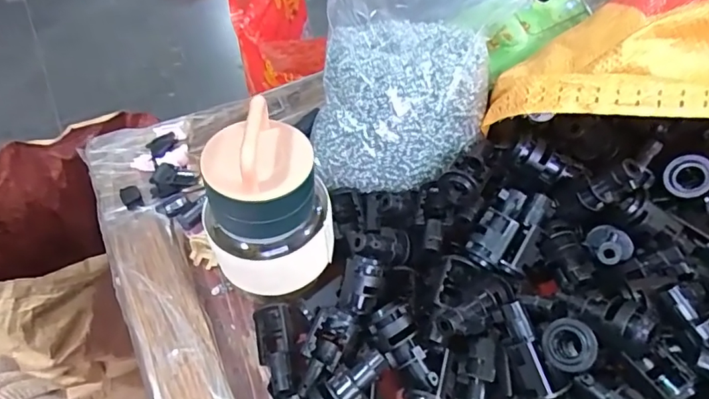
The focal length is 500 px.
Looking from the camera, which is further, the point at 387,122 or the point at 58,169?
the point at 58,169

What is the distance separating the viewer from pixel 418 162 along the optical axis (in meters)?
0.339

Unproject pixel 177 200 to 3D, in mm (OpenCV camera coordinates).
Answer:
(-132, 1, 369)

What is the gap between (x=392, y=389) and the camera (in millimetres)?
305

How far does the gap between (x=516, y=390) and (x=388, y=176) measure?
0.154 meters

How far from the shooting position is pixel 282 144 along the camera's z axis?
27.8cm

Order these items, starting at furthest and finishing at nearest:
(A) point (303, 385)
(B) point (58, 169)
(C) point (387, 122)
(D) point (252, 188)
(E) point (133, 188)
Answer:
(B) point (58, 169), (E) point (133, 188), (C) point (387, 122), (A) point (303, 385), (D) point (252, 188)

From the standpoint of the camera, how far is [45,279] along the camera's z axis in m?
0.532

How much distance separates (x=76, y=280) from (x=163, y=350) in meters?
0.309

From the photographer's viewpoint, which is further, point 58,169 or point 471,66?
point 58,169

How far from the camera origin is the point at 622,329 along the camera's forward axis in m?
0.271

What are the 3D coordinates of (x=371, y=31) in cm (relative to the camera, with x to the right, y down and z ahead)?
(1.2, -11.9, 35.6)

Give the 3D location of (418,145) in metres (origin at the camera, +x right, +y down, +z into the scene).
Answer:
(0.042, -0.035, 0.332)

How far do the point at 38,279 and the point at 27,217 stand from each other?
0.198 meters

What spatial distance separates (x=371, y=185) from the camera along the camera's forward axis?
13.98 inches

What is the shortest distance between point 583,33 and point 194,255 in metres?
0.328

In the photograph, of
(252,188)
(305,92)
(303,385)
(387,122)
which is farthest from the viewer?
(305,92)

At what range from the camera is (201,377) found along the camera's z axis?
0.969 ft

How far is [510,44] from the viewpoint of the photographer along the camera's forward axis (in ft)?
1.385

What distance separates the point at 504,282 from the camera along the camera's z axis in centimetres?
30.9

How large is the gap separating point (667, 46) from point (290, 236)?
238mm

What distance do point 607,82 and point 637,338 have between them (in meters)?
0.138

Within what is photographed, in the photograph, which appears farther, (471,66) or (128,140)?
(128,140)
